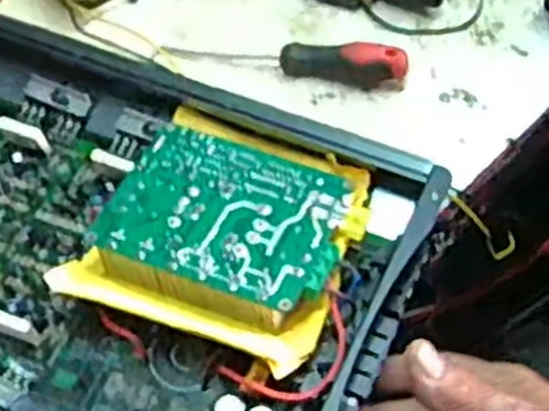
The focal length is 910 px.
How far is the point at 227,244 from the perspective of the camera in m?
0.46

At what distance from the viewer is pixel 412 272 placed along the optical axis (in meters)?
0.47

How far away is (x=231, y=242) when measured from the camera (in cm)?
45.7

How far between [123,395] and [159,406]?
0.063ft

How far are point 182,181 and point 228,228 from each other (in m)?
0.04

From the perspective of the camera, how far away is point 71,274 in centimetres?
46.7

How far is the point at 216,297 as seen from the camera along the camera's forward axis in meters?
0.46

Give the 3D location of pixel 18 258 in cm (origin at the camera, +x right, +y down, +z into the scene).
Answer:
(-13.3, 2.9, 50.4)

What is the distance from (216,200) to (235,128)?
56 millimetres

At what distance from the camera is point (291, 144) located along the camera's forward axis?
1.664ft

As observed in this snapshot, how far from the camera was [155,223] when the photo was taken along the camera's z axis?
0.47m

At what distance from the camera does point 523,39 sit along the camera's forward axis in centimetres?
57.5

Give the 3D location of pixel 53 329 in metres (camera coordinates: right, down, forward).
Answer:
(-0.111, 0.064, 0.481)

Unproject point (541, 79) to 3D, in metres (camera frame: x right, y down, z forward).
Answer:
(0.167, -0.079, 0.556)

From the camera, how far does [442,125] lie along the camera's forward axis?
0.55 meters

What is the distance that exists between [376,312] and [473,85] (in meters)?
0.19
